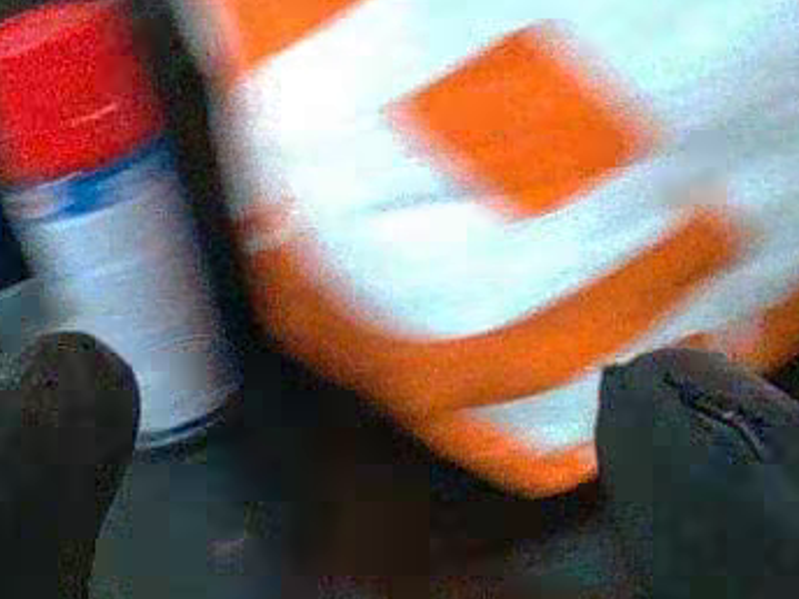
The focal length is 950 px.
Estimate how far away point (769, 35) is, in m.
0.294
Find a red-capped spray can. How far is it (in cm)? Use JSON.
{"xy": [66, 100], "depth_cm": 33.7}
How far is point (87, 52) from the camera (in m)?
0.333
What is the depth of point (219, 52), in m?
0.285
